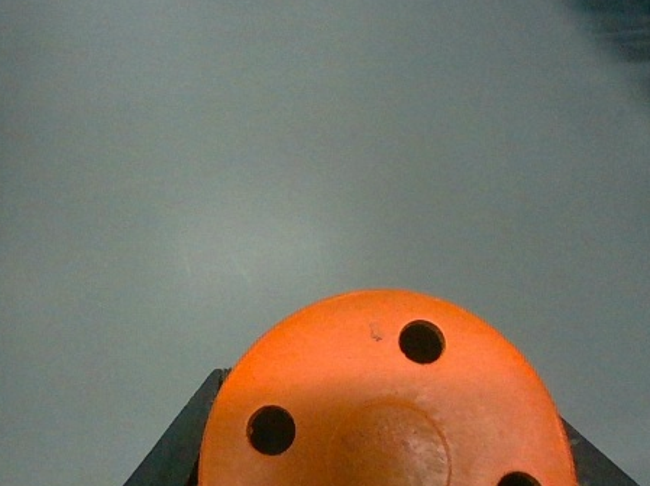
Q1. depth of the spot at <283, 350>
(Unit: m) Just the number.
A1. 0.077

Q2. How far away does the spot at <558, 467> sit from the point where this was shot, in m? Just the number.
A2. 0.081

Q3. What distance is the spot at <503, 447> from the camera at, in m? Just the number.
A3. 0.069

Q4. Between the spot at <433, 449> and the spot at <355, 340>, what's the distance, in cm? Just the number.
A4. 1.6

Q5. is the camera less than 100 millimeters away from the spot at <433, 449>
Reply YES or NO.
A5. YES.

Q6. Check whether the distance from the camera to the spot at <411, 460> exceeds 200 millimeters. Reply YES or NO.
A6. NO.

